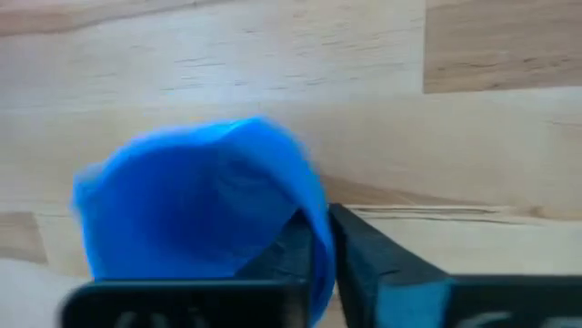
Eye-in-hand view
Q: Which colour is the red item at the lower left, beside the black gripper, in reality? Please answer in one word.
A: Blue
Q: Is it more than 6 cm from the camera to the spot at (x=65, y=71)? Answer in JSON.
A: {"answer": true}
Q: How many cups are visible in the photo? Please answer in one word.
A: One
Q: Please report the distance between the lens and the spot at (x=562, y=147). Use cm. Answer in JSON.
A: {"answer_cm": 10.6}
Q: In this image, which is closer: the spot at (x=464, y=26) or the blue cup seen at (x=205, y=209)? Answer in JSON.
A: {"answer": "spot at (x=464, y=26)"}
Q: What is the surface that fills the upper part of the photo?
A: It is a light wooden surface made of joined planks.
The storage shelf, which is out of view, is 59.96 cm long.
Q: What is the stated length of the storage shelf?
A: The storage shelf is stated to be 59.96 cm long.
